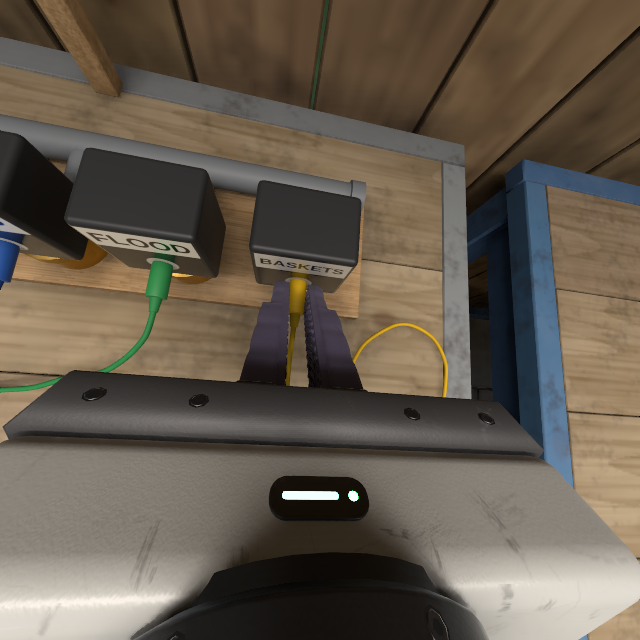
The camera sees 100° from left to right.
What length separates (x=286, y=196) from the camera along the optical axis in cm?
17.0

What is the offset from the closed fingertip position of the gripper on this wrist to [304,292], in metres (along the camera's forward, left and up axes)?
(-0.001, -0.006, 0.004)

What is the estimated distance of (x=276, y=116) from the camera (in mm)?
318

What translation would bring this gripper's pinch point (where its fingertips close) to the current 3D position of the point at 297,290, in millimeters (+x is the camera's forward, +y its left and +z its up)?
(-4, -1, 5)

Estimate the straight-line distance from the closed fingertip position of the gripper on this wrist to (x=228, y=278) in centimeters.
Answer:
9.4

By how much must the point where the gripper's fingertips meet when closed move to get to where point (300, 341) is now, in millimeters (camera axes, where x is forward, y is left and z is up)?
(69, 2, -40)

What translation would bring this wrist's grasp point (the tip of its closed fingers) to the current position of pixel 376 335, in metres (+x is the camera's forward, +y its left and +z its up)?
(0.080, -0.079, -0.034)

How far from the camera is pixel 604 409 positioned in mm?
323

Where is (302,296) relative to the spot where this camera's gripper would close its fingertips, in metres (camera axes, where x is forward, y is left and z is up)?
(-0.003, -0.004, 0.000)

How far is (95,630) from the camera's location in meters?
0.04

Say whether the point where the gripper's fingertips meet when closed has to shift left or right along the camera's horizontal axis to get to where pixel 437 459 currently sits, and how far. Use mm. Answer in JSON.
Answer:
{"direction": "right", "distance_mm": 46}

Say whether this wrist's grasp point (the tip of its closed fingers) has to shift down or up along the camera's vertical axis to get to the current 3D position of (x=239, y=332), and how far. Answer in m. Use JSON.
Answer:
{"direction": "down", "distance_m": 0.030}

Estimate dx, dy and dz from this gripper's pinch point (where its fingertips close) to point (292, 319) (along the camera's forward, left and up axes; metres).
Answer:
(-0.005, 0.003, -0.017)

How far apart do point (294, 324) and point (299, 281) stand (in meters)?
0.03

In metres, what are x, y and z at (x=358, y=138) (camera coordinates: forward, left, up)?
(0.333, -0.048, 0.227)

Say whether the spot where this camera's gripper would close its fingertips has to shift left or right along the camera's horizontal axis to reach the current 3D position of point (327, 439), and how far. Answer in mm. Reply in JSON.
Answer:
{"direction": "right", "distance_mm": 20}

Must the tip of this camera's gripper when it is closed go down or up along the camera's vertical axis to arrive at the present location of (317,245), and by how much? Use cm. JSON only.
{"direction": "up", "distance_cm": 2.9}

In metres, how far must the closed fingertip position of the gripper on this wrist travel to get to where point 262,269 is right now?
0.03
